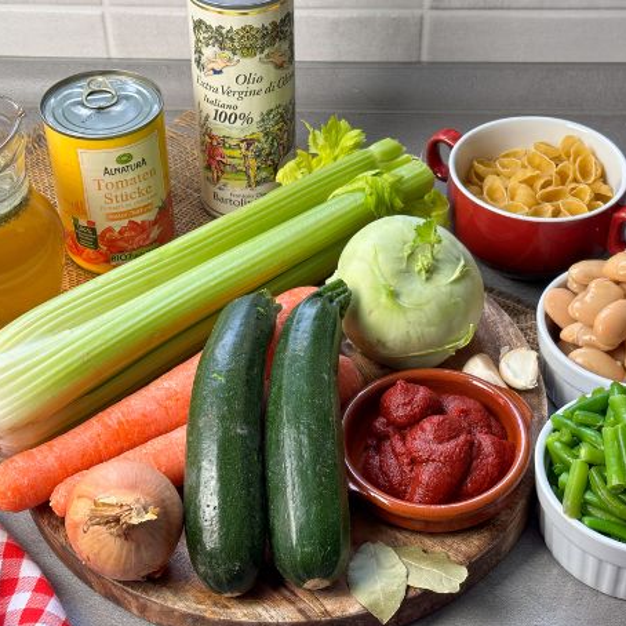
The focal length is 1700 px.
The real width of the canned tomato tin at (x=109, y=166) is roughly seven centimetres.
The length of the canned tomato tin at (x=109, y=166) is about eleven centimetres.
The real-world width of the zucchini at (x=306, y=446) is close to four centimetres.
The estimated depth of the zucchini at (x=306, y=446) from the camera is eighty-six centimetres.
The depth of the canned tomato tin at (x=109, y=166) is ninety-nine centimetres.
